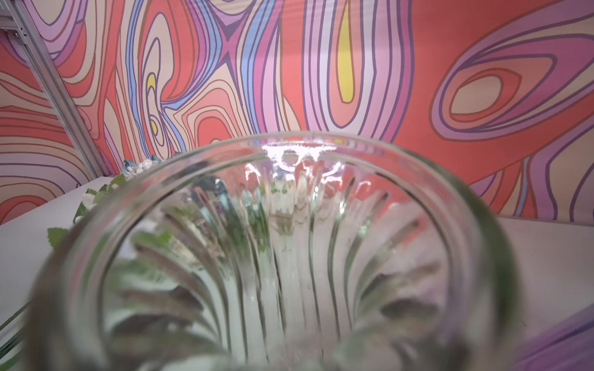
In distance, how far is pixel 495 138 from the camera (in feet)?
1.100

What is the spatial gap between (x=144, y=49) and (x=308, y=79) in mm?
376

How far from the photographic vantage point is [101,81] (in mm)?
529

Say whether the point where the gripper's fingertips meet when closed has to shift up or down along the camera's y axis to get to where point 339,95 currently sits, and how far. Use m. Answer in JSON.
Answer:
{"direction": "up", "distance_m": 0.205}

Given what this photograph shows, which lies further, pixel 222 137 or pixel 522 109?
pixel 222 137

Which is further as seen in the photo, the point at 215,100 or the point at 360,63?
the point at 215,100

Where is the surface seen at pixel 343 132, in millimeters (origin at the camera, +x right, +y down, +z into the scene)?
(114, -96, 406)

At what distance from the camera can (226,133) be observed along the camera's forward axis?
488 mm

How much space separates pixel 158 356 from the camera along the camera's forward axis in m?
0.078

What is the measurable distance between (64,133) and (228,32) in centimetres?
57.2

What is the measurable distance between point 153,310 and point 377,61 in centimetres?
41.2

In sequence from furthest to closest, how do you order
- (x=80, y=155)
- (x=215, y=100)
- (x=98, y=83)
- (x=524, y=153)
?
(x=80, y=155) > (x=98, y=83) > (x=215, y=100) > (x=524, y=153)

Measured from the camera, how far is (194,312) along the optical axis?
16.9 cm

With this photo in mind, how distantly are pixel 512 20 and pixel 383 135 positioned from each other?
201mm

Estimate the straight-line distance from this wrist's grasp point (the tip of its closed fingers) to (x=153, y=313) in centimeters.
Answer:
8.8

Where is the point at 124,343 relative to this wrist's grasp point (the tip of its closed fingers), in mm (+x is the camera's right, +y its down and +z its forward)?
(-76, 21, 6)

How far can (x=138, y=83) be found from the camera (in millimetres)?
501

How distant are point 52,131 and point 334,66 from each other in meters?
0.754

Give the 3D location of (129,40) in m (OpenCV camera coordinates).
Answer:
(-0.345, -0.300, 0.460)

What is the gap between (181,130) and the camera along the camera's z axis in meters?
0.524

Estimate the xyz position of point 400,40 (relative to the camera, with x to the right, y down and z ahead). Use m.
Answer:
(0.179, -0.210, 0.321)

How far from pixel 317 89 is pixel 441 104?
205mm

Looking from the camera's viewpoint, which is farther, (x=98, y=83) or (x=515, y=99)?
(x=98, y=83)

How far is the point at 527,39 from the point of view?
28.0 cm

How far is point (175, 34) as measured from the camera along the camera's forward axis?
425mm

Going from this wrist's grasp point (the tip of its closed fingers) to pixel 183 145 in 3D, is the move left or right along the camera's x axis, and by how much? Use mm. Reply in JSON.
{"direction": "left", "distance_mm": 262}

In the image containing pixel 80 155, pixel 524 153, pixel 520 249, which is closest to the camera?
pixel 520 249
